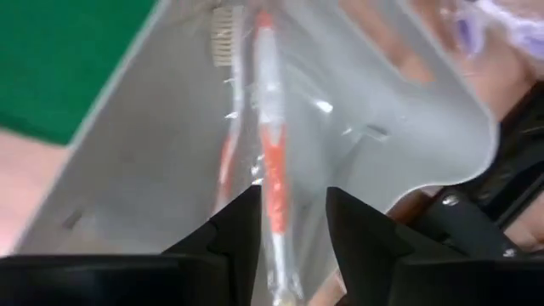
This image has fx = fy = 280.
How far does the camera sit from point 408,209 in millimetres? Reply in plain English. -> I'd estimate 226 mm.
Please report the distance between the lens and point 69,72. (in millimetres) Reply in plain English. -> That's 139 mm.
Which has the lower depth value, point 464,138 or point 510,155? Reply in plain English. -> Point 464,138 is closer.
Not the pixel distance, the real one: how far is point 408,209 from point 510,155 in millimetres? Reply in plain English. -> About 88 mm, straight-line.
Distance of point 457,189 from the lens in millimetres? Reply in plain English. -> That's 210 mm.
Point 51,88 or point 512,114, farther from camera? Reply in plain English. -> Point 512,114 is the more distant one.
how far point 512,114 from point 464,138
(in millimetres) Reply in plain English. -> Somewhere around 148 mm.
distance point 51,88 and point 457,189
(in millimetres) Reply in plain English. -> About 271 mm apart.
